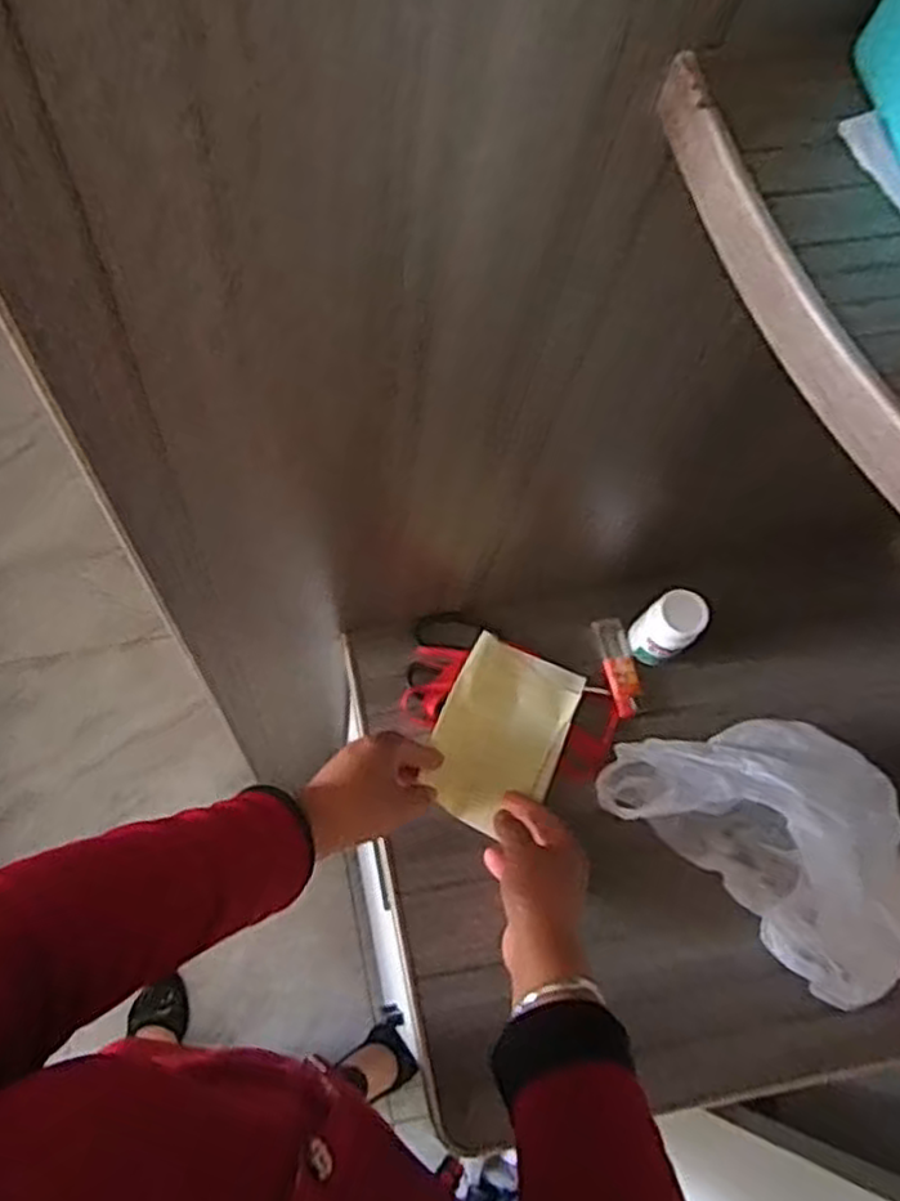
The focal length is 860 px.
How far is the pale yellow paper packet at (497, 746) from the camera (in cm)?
64.3
